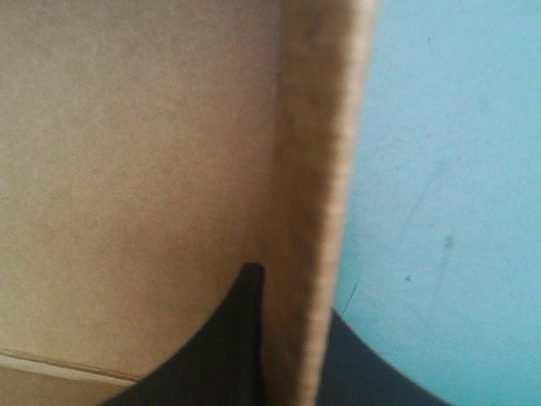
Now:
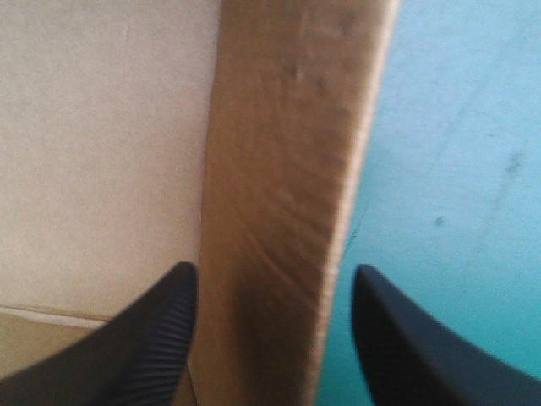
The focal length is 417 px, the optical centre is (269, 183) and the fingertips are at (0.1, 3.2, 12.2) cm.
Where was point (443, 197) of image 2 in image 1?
[408, 263]
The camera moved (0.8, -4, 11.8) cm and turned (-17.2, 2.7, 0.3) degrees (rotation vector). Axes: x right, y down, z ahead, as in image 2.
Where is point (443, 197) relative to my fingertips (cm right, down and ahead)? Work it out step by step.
In image 1: (408, 263)
Lens distortion: small
With the camera's turn undone = (408, 263) rotated by (17.2, -2.7, -0.3) degrees = (385, 136)
Disparity in y = 136 - 197 = -61 px
Pixels from centre = 136 - 183 = -47 px
Depth = (focal length * move down - pixels from centre * move ahead) / disparity = (417 * (-4) - (-47) * 11.8) / (-61) = (-1668 - (-554.6)) / (-61) = -1113.4 / (-61) = 18.3 cm
Right of the camera = (x - centre x) * depth / focal length = (443 - 269) * 18.3 / 417 = 7.6 cm
Down from the camera = (y - centre y) * depth / focal length = (197 - 183) * 18.3 / 417 = 0.6 cm
Offset = (right, down, depth) - fingertips = (7.6, 0.6, 18.3) - (0.1, 3.2, 12.2) = (7.5, -2.6, 6.1) cm
Between the fingers? no
